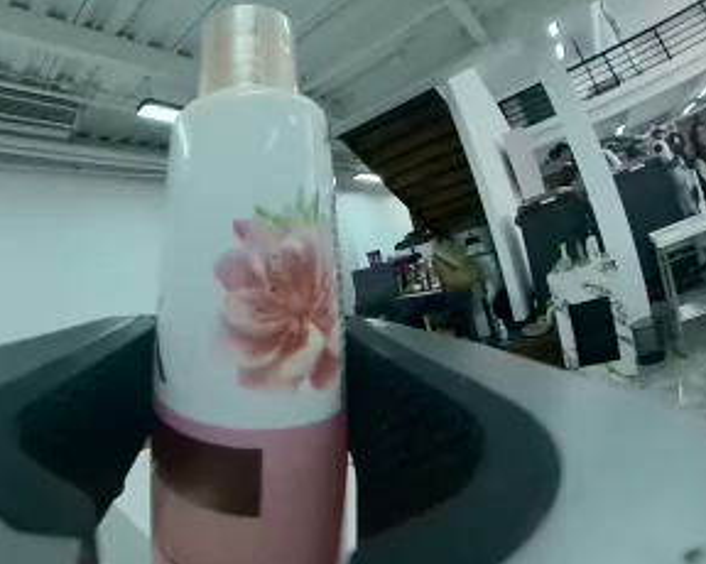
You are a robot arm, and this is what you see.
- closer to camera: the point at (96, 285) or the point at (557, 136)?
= point at (96, 285)
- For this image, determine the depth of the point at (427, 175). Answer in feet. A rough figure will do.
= 15
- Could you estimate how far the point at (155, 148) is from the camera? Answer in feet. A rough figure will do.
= 11
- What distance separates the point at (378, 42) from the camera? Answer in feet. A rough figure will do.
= 8
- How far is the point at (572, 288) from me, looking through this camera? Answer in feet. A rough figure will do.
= 8
